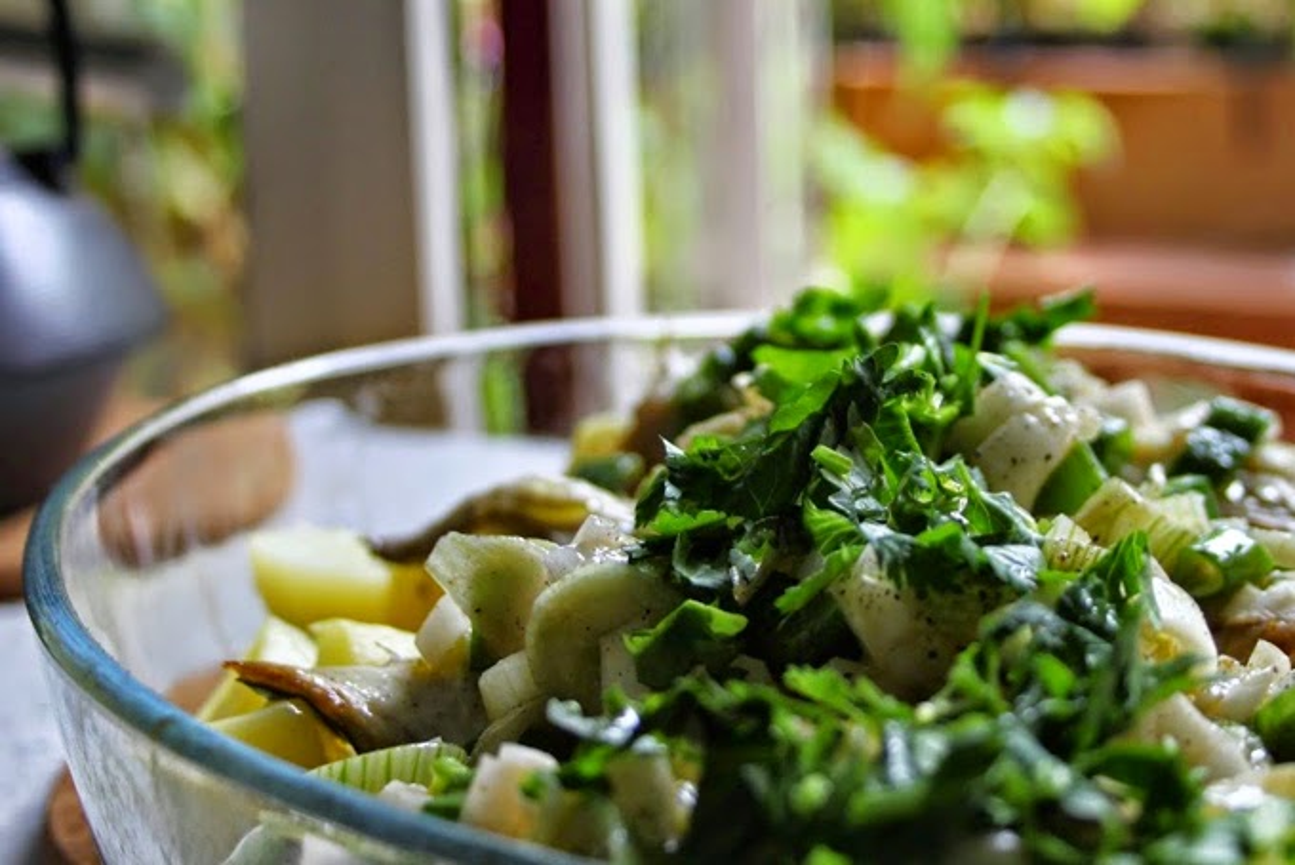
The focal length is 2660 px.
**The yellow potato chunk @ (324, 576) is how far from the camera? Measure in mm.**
501 mm

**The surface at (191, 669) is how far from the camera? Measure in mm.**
519 mm

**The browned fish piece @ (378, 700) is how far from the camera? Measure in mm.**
401 mm

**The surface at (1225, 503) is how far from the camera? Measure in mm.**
479 mm

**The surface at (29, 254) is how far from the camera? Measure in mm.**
664 mm

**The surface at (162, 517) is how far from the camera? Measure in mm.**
528 mm

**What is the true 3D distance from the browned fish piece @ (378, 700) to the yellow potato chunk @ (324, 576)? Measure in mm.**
103 mm

